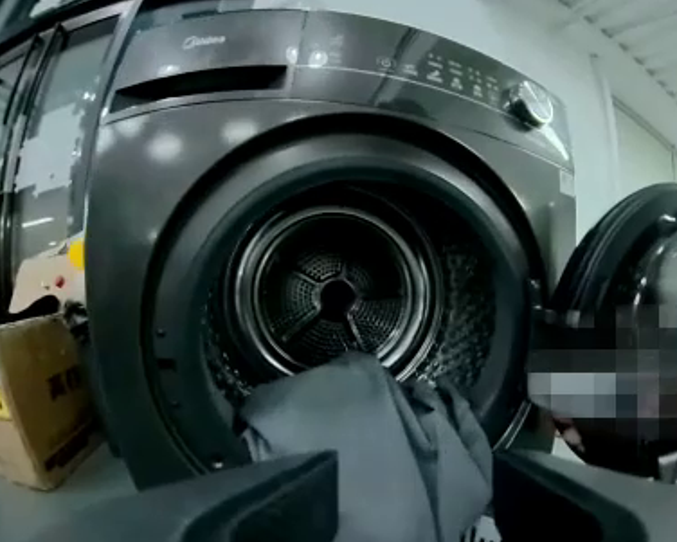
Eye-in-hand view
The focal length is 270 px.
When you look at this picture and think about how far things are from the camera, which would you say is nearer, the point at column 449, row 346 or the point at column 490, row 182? the point at column 490, row 182
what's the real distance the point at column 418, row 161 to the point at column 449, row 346 approx. 51.7 cm
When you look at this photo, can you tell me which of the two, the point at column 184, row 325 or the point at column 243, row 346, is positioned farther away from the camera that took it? the point at column 243, row 346
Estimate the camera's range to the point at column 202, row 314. approx. 26.4 cm
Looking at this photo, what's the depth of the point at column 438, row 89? approx. 26.4 cm
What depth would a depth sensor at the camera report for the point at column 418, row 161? approx. 28.0 cm
